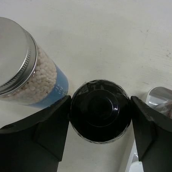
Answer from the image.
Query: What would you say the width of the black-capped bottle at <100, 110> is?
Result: 5.3 centimeters
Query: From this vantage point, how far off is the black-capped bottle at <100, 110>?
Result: 12.2 centimeters
